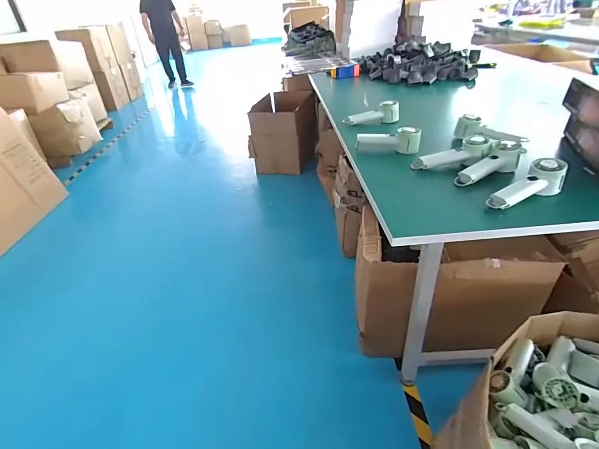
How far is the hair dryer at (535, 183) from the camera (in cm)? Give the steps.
Endpoints: (489, 195), (566, 174)
True span: about 17.4 cm
Span in the image = sqrt((566 - 489)^2 + (195 - 174)^2) = 80 px
Focal length: about 340 px
Depth = focal length * true span / span in the image = 340 * 17.4 / 80 = 73.9 cm
